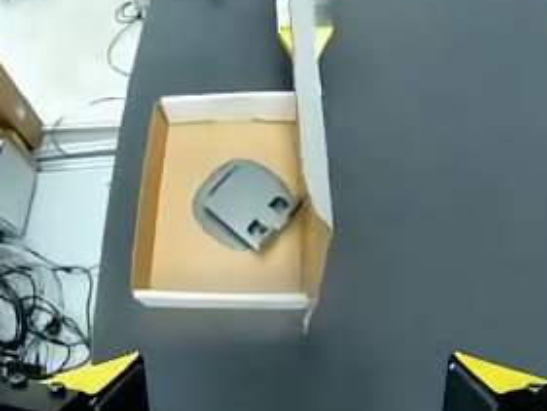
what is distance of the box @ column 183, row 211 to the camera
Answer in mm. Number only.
380

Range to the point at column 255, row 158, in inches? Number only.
15.8

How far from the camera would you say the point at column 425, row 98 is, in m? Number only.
0.435

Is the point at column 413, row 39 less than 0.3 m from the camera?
No

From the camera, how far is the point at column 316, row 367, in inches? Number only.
12.5

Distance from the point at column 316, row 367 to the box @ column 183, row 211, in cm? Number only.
18.5

